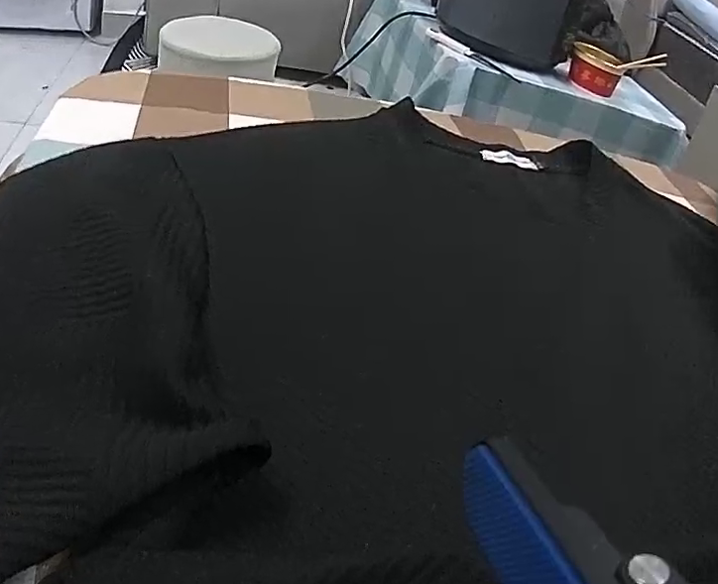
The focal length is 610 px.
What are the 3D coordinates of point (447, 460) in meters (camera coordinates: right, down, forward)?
(0.044, 0.078, 0.281)

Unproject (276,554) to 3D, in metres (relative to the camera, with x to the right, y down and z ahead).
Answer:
(-0.028, 0.102, 0.222)

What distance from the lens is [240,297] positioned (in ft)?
1.052

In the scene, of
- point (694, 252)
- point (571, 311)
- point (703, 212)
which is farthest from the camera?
point (703, 212)

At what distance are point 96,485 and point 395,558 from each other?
0.377 ft

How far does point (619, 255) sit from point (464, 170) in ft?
0.494

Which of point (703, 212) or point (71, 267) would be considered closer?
point (71, 267)

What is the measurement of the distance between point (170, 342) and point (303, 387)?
0.071 metres

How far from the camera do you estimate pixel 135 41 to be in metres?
1.829

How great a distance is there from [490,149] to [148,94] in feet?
1.069

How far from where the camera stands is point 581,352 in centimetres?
37.3

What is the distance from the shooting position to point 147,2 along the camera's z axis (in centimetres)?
158.0

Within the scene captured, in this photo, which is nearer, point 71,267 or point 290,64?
point 71,267

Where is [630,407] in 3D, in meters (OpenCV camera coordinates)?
(0.169, 0.069, 0.348)

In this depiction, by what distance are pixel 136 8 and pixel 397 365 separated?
2.097m

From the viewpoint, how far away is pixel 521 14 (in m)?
1.116

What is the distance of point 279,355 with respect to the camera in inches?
11.74

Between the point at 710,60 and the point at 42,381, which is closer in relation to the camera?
the point at 42,381

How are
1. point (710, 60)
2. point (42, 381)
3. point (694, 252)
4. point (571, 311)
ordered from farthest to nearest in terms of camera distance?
point (710, 60) > point (694, 252) > point (571, 311) > point (42, 381)

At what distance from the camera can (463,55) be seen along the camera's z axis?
1164 millimetres

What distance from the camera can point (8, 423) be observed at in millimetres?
206

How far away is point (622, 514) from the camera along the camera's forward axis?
0.929 ft

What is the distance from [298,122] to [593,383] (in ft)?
1.042
